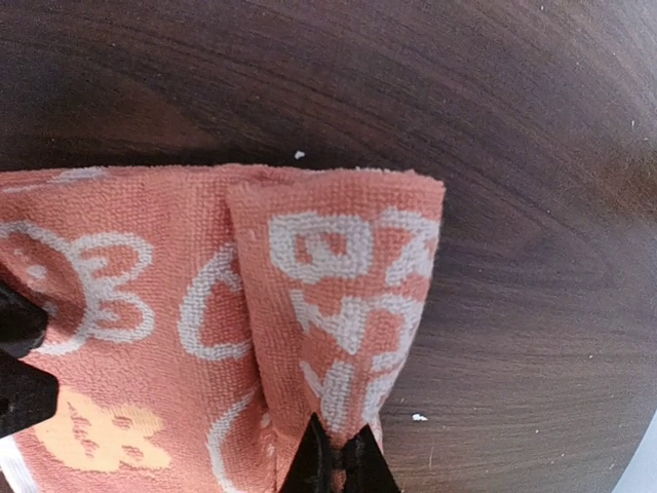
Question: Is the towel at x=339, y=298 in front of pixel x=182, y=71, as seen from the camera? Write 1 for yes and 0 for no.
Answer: 1

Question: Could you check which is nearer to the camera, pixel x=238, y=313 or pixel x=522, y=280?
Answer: pixel x=238, y=313

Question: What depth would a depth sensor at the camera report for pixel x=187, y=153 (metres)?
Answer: roughly 0.106 metres

